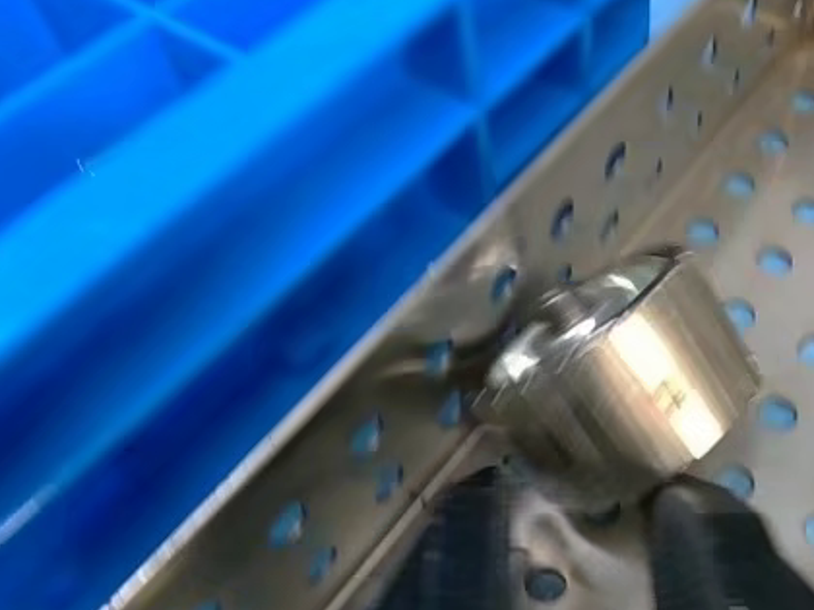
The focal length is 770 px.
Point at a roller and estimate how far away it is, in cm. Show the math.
Pixel: (623, 372)
Edge pixels: (515, 440), (726, 317)
Size in the image = √((726 - 515)² + (440 - 317)²) = 244 px
True size ≈ 3.2 cm
Depth = focal length × true size / size in the image = 770 × 3.2 / 244 = 10.1 cm
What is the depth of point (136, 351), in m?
0.085
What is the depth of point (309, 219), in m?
0.096
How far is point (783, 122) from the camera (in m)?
0.158
